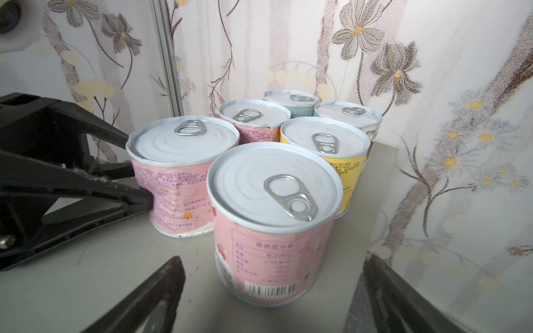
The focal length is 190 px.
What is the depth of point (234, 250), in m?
0.091
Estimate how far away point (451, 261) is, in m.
0.413
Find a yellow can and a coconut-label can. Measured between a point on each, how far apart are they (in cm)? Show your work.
Yellow can: pixel (336, 140), depth: about 15.6 cm
Coconut-label can: pixel (300, 102), depth: about 24.4 cm
Difference across the image: about 5.7 cm
Depth difference = 24.4 - 15.6 = 8.8 cm
Total distance = sqrt(difference across the image^2 + depth difference^2) = sqrt(5.7^2 + 8.8^2) = 10.5 cm
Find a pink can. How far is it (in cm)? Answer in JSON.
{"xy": [274, 189], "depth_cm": 10.1}
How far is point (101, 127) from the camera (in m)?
0.149
